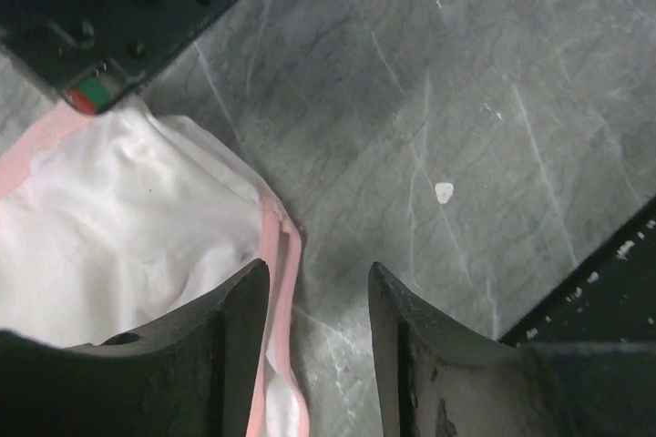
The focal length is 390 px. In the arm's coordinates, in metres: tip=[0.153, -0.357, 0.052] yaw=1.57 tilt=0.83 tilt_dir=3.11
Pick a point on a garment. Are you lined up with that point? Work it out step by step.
Garment: pixel (117, 213)
Spot straight below the gripper: (318, 252)
Error right in the image: about -0.094 m
Error up in the image: about 0.018 m
Image right, in the arm's axes = (cos(yaw), sin(yaw)) = (cos(1.57), sin(1.57)) = (0.001, 1.000)
Image up, in the arm's axes = (-sin(yaw), cos(yaw)) = (-1.000, 0.001)
Move = error right * image right + error up * image up = -0.094 * (0.001, 1.000) + 0.018 * (-1.000, 0.001) = (-0.018, -0.094) m
Target = tip + move = (0.153, -0.357) + (-0.018, -0.094) = (0.135, -0.451) m
Length of the move = sqrt((-0.018)^2 + (-0.094)^2) = 0.096 m
Lined up (within 0.02 m)? 0.096 >= 0.02, so no
